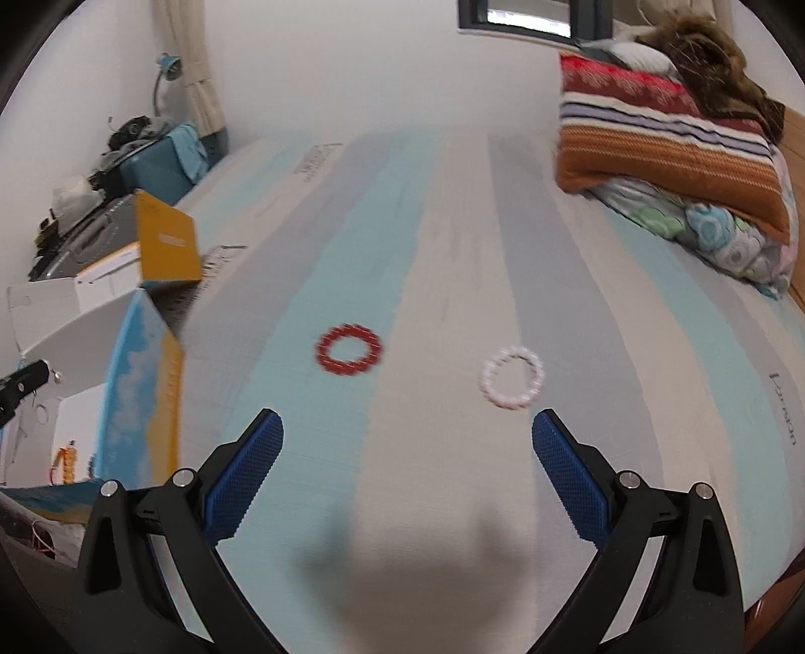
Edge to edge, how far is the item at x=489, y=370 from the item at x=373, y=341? 110 mm
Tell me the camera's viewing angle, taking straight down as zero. 44°
